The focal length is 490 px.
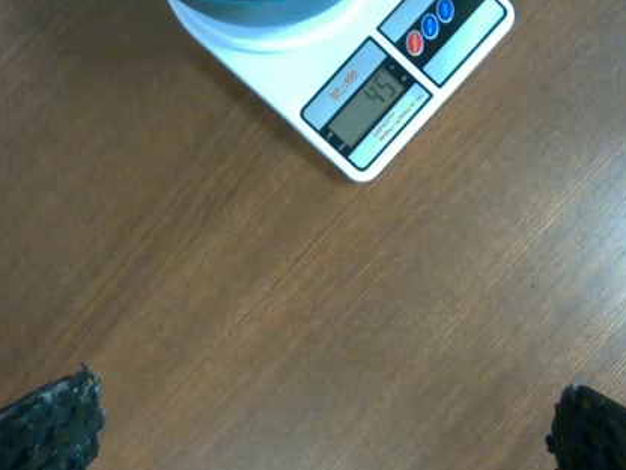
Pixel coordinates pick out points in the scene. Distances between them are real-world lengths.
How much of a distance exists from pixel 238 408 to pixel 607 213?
0.896 feet

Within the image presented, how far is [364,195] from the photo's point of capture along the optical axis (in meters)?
0.324

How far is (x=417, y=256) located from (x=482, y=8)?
0.165 m

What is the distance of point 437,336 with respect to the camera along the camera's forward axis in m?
0.314

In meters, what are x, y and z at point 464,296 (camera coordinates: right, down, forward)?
(0.099, 0.040, 0.314)

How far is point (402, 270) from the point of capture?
31.8 cm

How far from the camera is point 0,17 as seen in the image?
0.355 m

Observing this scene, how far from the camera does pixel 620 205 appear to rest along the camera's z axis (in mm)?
308

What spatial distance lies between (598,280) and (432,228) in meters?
0.112

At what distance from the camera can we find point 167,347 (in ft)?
1.079

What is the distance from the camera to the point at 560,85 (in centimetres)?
31.7

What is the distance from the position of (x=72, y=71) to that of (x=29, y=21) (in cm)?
5.0

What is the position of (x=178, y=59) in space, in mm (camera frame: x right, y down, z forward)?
(-93, -121, 341)

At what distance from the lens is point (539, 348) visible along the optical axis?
30.8cm

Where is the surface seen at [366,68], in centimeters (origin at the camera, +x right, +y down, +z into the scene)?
(3.4, -10.5, 30.8)

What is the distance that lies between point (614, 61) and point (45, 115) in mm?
390

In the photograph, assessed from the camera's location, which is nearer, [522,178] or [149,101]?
[522,178]

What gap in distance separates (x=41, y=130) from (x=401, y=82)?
24.9 cm

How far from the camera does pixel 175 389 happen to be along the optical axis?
327mm

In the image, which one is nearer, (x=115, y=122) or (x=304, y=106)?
(x=304, y=106)
